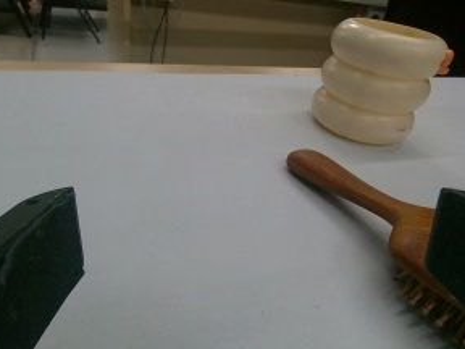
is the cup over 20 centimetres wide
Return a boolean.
false

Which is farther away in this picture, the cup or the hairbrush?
Of the cup and the hairbrush, the one farther from the camera is the cup.

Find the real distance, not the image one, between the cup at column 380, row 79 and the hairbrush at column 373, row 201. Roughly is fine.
The distance from the cup to the hairbrush is 14 centimetres.

